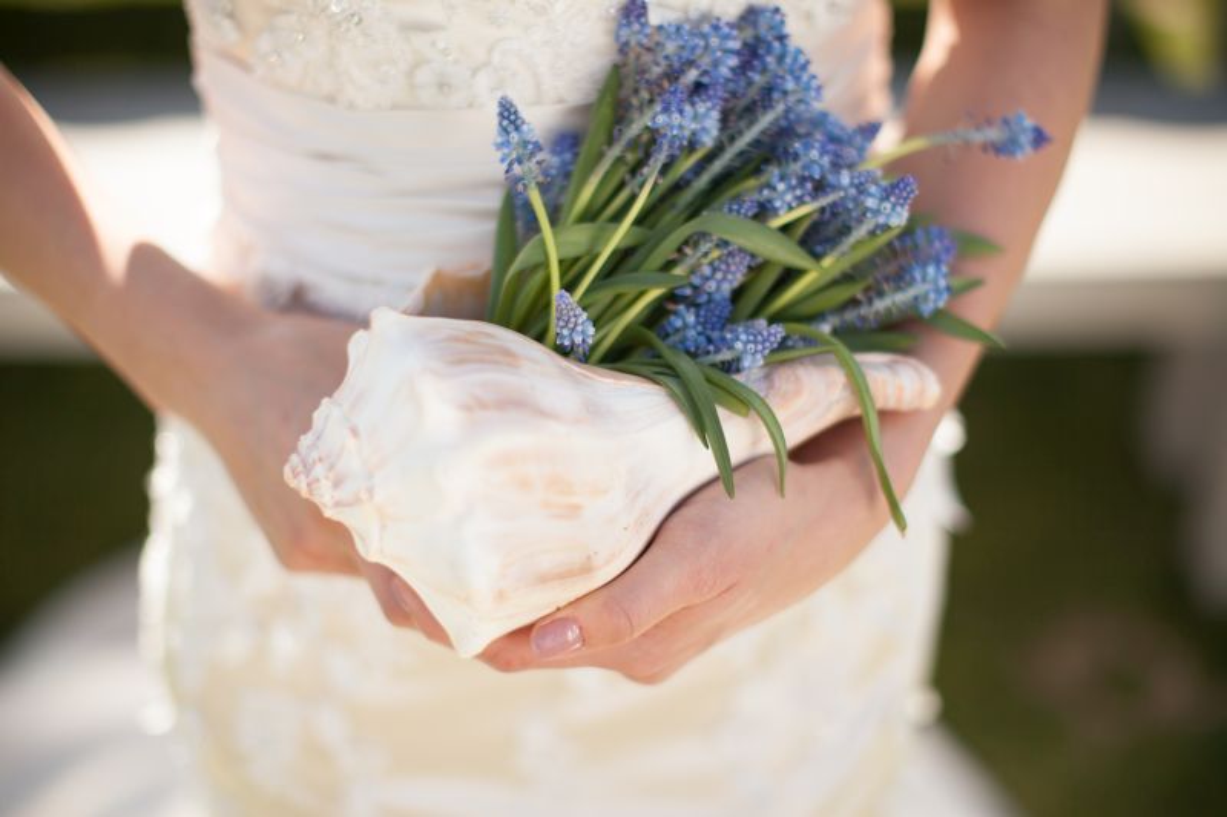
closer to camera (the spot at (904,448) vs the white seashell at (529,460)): the white seashell at (529,460)
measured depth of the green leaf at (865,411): 68.7 centimetres
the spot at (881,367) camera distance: 71.0 centimetres
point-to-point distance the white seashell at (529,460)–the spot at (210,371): 17.4 centimetres
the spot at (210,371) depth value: 73.5 centimetres
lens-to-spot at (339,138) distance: 75.8 centimetres
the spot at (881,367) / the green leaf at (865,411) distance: 2.9 centimetres
